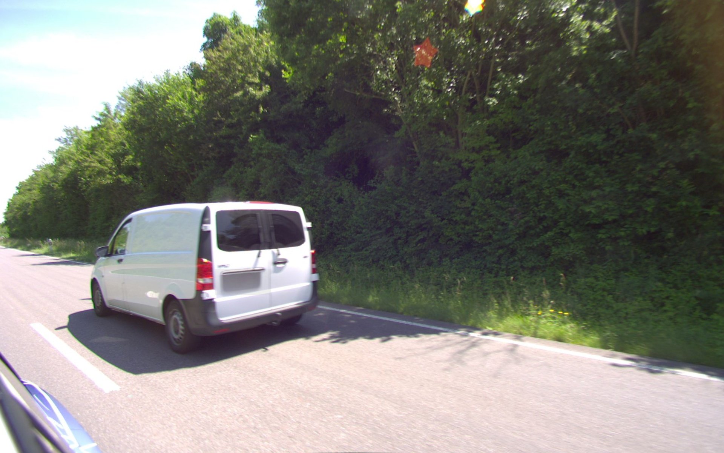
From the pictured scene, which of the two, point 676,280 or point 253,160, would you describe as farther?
point 253,160

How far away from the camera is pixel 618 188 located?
28.9 ft

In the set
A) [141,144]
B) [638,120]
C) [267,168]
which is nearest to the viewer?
[638,120]

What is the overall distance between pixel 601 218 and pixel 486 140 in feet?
10.9

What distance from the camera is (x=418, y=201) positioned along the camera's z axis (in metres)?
11.6

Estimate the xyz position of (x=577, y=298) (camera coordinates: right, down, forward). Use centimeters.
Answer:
(454, 146, 770)

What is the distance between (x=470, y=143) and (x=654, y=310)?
5367mm

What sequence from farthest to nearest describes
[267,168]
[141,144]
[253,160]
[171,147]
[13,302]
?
[141,144], [171,147], [253,160], [267,168], [13,302]

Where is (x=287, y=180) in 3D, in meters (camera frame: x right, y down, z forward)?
(-3.06, -1.95, 16.82)

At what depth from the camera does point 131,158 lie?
26.0m

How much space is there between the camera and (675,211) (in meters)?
7.78

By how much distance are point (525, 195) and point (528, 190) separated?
27 cm

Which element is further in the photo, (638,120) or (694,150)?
(638,120)

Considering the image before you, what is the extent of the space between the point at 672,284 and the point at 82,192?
4513 cm

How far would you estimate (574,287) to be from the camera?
27.5 feet

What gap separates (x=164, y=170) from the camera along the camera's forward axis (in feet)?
73.9

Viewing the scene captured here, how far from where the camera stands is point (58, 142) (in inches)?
2149

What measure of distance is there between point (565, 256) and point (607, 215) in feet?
3.91

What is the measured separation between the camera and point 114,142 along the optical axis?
3151cm

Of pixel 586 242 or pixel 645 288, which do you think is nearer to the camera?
pixel 645 288

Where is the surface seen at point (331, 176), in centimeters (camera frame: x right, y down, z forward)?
(-108, -209, 1644)

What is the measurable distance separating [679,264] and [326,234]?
794cm

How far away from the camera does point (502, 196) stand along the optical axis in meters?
9.76
